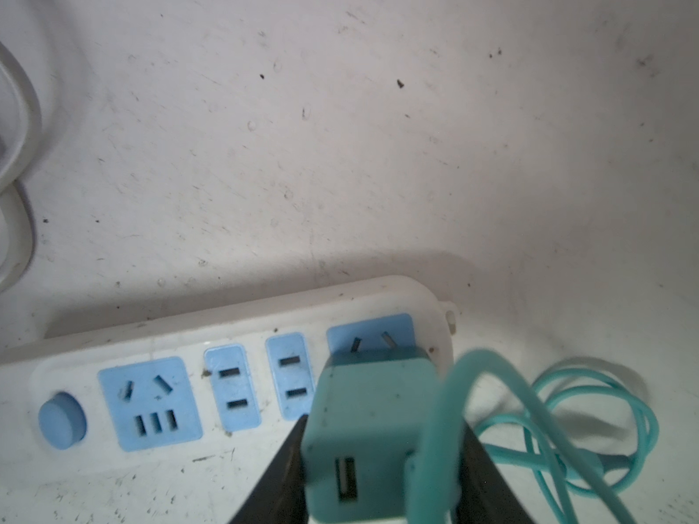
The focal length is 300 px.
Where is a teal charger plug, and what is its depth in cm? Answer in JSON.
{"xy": [376, 389], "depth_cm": 9.2}
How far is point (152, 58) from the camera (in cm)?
12.5
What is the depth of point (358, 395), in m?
0.09
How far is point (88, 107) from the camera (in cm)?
12.7
